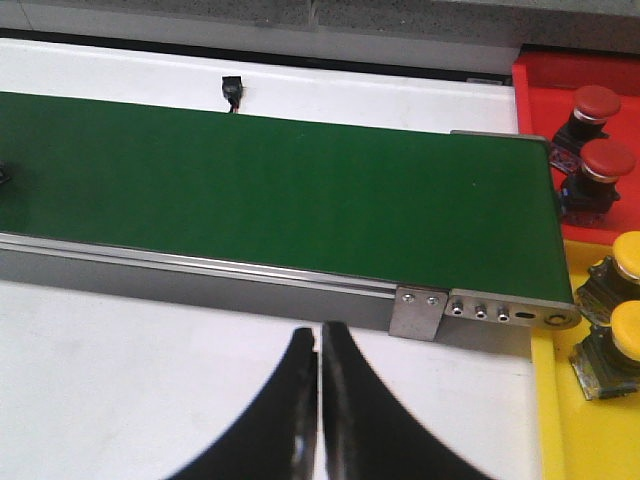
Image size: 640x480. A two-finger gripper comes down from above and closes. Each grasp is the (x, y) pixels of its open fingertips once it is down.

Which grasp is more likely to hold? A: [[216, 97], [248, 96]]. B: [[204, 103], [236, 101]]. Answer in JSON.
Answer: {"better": "A", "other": "slips"}

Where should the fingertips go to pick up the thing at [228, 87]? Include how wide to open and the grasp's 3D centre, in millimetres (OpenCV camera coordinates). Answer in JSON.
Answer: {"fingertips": [[214, 95], [252, 92]], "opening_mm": 42, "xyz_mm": [-92, -148, 545]}

